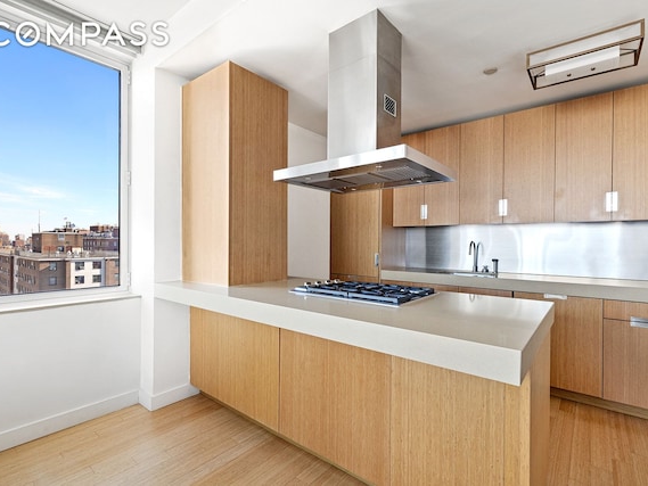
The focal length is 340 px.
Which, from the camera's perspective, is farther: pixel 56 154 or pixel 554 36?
pixel 56 154

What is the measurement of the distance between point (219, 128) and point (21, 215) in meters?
1.40

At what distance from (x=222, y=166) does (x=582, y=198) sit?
2861 mm

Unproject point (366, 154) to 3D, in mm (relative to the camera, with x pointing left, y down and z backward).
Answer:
(-209, -439, -1659)

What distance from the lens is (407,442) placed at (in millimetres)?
1415

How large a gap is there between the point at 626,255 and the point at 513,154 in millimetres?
1253

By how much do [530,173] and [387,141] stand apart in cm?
187

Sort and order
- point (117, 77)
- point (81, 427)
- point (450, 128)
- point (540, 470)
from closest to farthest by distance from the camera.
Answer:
point (540, 470) < point (81, 427) < point (117, 77) < point (450, 128)

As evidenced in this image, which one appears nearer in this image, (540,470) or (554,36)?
(540,470)

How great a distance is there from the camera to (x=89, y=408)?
7.59 ft

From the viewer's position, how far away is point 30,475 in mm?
1768

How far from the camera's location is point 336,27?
1906 mm

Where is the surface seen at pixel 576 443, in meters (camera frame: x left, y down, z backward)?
(-1.54, 1.22, -2.02)

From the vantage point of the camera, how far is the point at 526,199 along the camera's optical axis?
3018 millimetres

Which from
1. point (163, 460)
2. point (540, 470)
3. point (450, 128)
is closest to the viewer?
point (540, 470)

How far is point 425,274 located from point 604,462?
1.76 meters

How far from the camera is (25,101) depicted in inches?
88.4

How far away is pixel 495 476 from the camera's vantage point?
1.20 m

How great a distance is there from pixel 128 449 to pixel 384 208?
2939mm

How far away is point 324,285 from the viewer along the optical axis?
80.0 inches

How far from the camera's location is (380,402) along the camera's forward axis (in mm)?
1490

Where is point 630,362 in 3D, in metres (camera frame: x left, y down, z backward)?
(-2.14, 0.83, -2.31)
